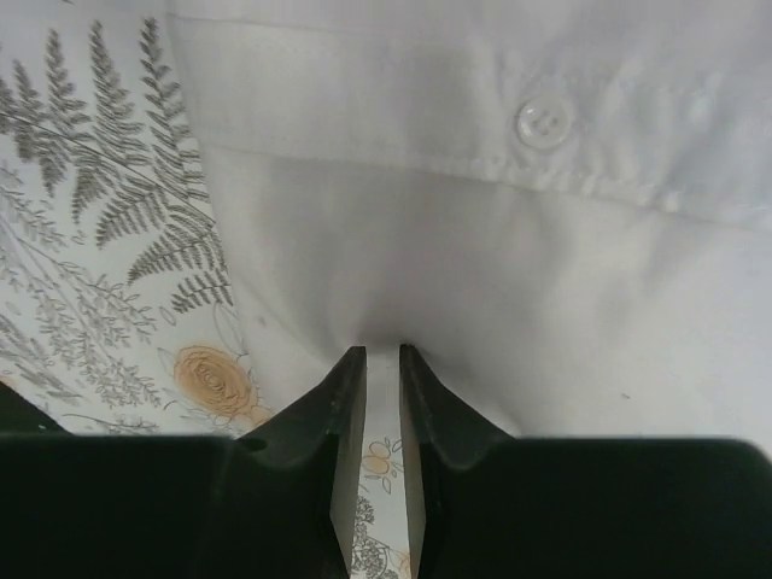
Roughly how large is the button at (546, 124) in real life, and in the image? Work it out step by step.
True span ≈ 1.2 cm
Opposite edges: (526, 104), (563, 141)
Span in the image = sqrt((563 - 526)^2 + (141 - 104)^2) = 52 px
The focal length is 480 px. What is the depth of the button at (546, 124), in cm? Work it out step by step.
Distance = focal length * true span / span in the image = 480 * 1.2 / 52 = 11.1 cm
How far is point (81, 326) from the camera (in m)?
0.21
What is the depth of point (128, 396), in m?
0.23
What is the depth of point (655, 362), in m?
0.12
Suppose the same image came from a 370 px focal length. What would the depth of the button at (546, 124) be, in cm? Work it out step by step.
Distance = focal length * true span / span in the image = 370 * 1.2 / 52 = 8.5 cm
